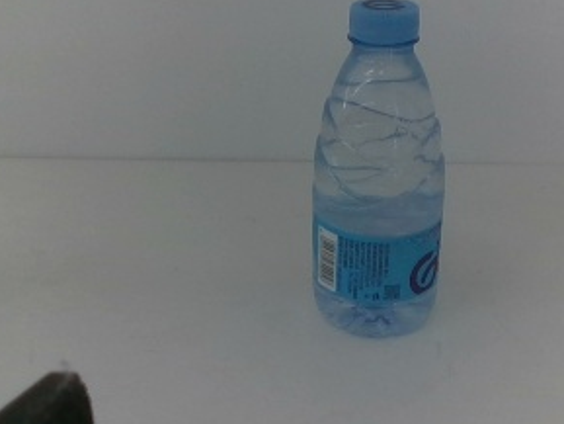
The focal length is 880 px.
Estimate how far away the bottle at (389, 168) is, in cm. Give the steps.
Actual size ≈ 6.2 cm
Edge pixels: (315, 168), (443, 168)
Size in the image = 443 - 315 = 128 px
Depth = focal length · actual size / size in the image = 880 · 6.2 / 128 = 42.6 cm
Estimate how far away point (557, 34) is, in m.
0.609
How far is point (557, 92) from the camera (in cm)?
62.9
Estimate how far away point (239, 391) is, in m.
0.408
